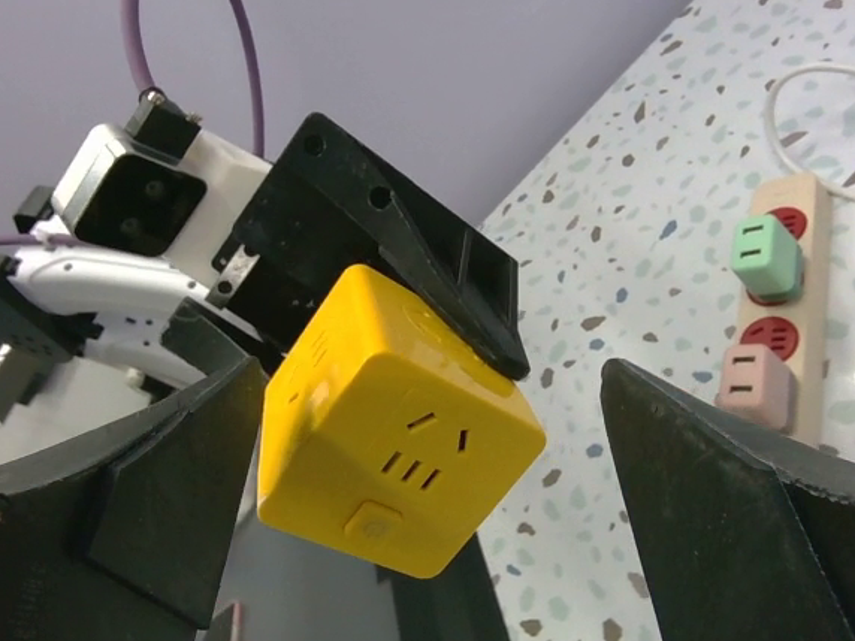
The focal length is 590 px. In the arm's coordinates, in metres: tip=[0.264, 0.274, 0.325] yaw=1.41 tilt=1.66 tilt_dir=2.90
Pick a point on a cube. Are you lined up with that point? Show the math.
Cube: at (395, 443)
Spot straight below the gripper: (430, 372)
Gap right in the picture ≈ -0.012 m
Gap up in the picture ≈ -0.015 m
Picture right, in the arm's axes = (cos(yaw), sin(yaw)) = (cos(1.41), sin(1.41)) = (0.160, 0.987)
Picture up, in the arm's axes = (-sin(yaw), cos(yaw)) = (-0.987, 0.160)
Move = gap right * picture right + gap up * picture up = -0.012 * (0.160, 0.987) + (-0.015) * (-0.987, 0.160) = (0.013, -0.014) m
New position = tip + move = (0.264, 0.274) + (0.013, -0.014) = (0.277, 0.260) m
Length of the move = sqrt(0.013^2 + (-0.014)^2) = 0.019 m
Lined up (within 0.02 m)? 0.019 < 0.02, so yes
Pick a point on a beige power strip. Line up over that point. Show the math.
Beige power strip: at (776, 308)
Spot straight below the gripper: (430, 372)
Gap right in the picture ≈ 0.046 m
Gap up in the picture ≈ 0.185 m
Picture right, in the arm's axes = (cos(yaw), sin(yaw)) = (cos(1.41), sin(1.41)) = (0.160, 0.987)
Picture up, in the arm's axes = (-sin(yaw), cos(yaw)) = (-0.987, 0.160)
Move = gap right * picture right + gap up * picture up = 0.046 * (0.160, 0.987) + 0.185 * (-0.987, 0.160) = (-0.175, 0.075) m
New position = tip + move = (0.264, 0.274) + (-0.175, 0.075) = (0.089, 0.349) m
Length of the move = sqrt((-0.175)^2 + 0.075^2) = 0.190 m
Lined up to begin with (within 0.02 m)? 0.190 >= 0.02, so no
